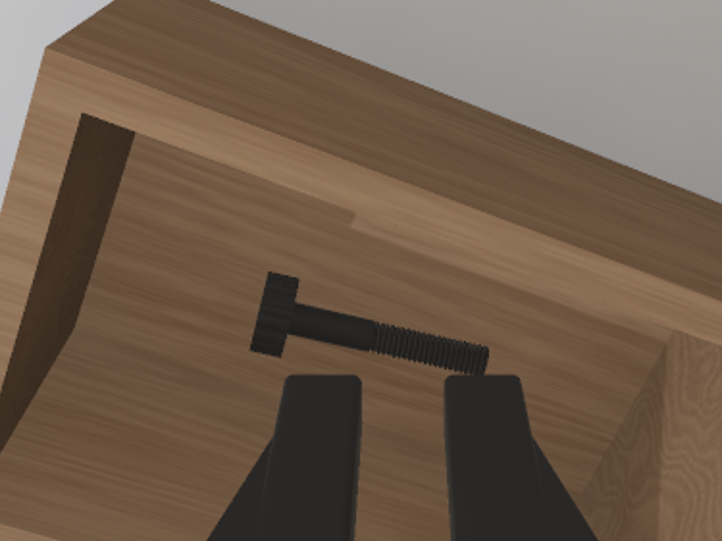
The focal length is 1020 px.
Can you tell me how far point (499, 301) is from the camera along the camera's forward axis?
250 millimetres

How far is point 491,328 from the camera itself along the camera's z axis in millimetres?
253

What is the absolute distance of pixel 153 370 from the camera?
251mm

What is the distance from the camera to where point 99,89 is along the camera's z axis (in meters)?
0.16

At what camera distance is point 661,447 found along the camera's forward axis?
0.24 meters

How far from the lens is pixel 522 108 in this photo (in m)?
0.23

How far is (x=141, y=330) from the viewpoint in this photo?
255mm

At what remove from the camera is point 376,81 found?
0.712 ft
